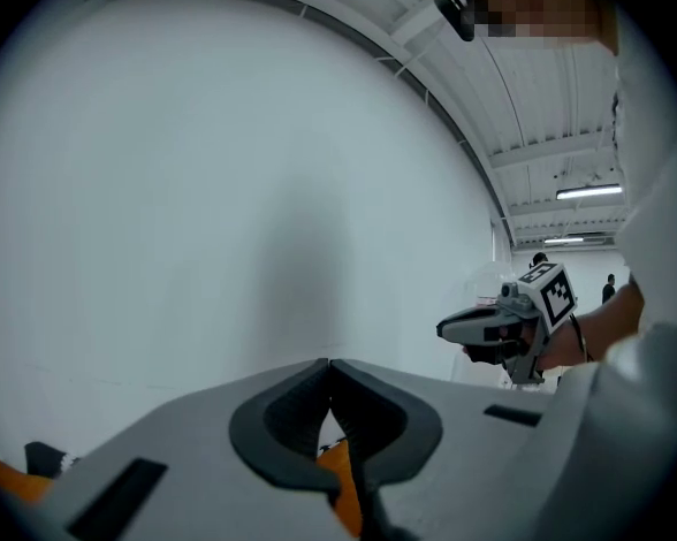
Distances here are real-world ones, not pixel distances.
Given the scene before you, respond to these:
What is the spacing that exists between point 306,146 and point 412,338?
0.858m

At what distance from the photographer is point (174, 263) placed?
282 mm

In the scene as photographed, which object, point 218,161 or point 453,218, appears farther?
point 453,218

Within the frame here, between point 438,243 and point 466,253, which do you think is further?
point 466,253

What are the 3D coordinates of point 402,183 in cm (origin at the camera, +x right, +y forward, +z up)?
(29.8, 73.7, 40.3)

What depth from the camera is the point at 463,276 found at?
113.3 cm

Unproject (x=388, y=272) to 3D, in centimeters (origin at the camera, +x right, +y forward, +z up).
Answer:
(18.8, 64.1, -0.6)

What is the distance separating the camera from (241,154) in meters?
0.365

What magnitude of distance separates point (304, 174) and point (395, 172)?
468 mm

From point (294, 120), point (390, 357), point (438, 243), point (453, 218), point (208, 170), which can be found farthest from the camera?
point (453, 218)

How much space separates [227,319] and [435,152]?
1540 millimetres

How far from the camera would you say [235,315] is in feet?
1.153

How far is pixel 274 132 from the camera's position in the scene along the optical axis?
0.416 m

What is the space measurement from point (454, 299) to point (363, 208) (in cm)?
89.0

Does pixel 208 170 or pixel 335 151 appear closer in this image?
pixel 208 170

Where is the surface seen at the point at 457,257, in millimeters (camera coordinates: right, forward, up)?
(821, 1073, 93)

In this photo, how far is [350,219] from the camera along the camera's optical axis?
21.74 inches

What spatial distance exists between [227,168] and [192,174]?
0.281 feet

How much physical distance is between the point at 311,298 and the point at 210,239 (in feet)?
0.952

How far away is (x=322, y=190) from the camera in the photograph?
0.499 metres

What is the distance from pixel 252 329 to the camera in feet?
1.216

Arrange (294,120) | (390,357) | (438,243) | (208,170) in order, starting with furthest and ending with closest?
(438,243) > (390,357) > (294,120) > (208,170)

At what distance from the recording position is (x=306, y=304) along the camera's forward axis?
0.453 metres
